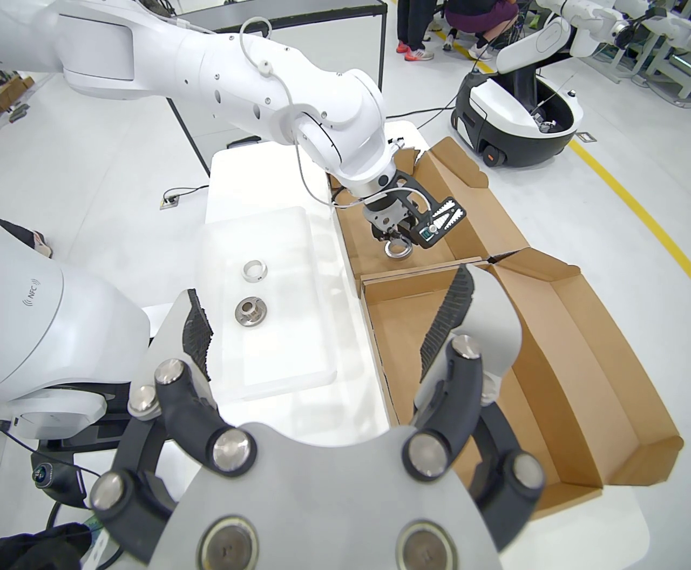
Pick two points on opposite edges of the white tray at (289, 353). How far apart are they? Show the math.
Actual span ≈ 30.9 cm
Edge pixels: (245, 217), (278, 393)
Span in pixels = sqrt((278 - 245)^2 + (393 - 217)^2) = 179 px
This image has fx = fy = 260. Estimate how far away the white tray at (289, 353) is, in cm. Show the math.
Distance = focal length * actual span / span in pixels = 260 * 30.9 / 179 = 44.9 cm
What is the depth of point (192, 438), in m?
0.063
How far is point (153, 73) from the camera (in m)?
0.265
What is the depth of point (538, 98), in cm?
150.5
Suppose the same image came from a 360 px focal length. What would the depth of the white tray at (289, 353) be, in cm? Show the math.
Distance = focal length * actual span / span in pixels = 360 * 30.9 / 179 = 62.1 cm
